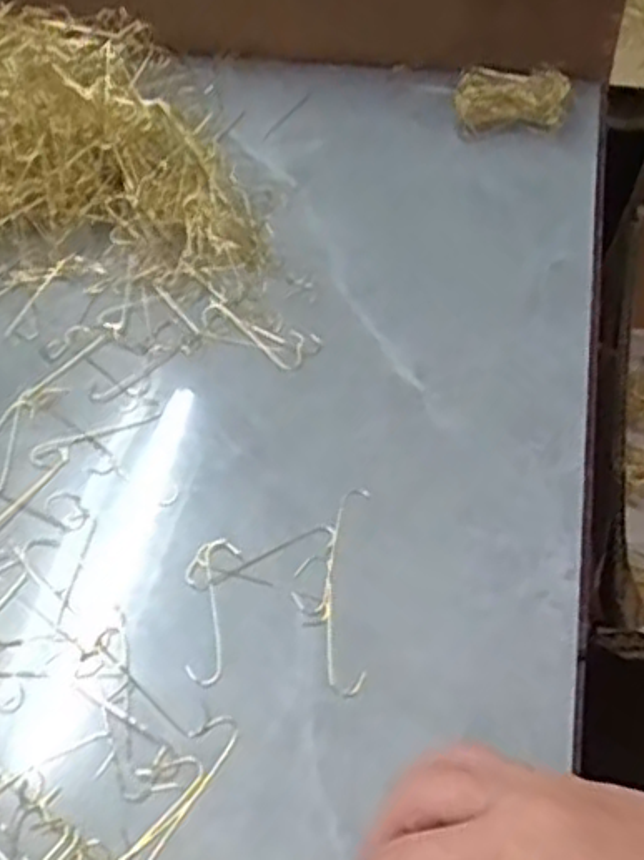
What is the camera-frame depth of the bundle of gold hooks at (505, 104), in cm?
59.9
